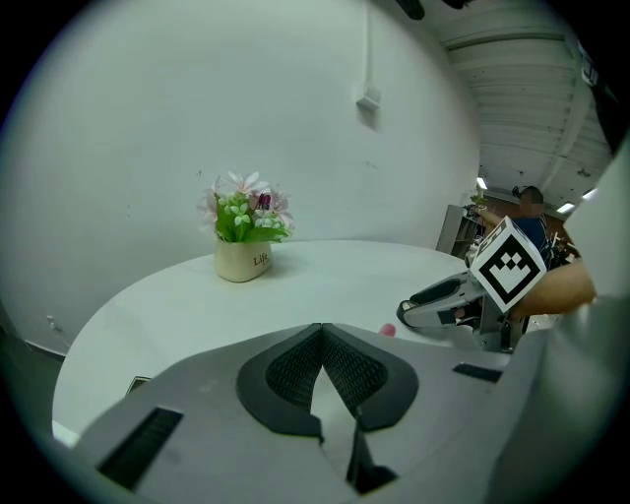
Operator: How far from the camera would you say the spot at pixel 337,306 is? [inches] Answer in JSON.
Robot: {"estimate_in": 9.4}
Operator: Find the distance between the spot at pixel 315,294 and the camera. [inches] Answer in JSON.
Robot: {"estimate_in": 10.3}
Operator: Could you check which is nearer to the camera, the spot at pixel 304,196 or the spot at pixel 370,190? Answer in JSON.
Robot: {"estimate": "spot at pixel 304,196"}
